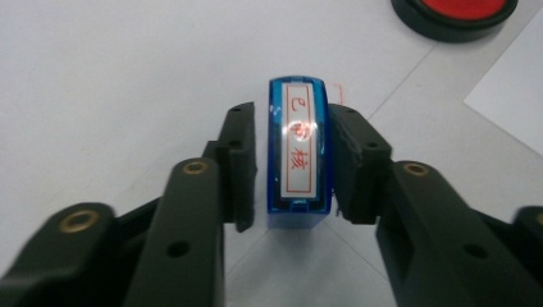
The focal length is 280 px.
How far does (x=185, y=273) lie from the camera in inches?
1.84

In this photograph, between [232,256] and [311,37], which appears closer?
[232,256]

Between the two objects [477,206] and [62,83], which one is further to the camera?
[62,83]

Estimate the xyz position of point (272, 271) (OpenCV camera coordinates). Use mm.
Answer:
(0, 53, 124)

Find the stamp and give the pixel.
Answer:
(297, 151)

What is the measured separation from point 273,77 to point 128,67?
8.5 cm

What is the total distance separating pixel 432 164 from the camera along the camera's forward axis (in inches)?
5.49

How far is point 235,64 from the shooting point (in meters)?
0.16

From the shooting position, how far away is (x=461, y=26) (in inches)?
6.03

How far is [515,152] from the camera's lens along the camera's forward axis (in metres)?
0.14

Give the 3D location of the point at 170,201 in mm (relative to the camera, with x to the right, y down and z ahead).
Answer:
(-23, 11, 63)

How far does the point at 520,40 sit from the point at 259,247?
0.629ft

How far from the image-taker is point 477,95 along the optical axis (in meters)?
0.15

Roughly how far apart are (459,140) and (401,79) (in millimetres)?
44

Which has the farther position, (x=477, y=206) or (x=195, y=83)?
(x=195, y=83)

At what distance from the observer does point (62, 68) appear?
0.16 m

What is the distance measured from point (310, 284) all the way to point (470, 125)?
0.383 feet

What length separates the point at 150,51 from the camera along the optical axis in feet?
0.54
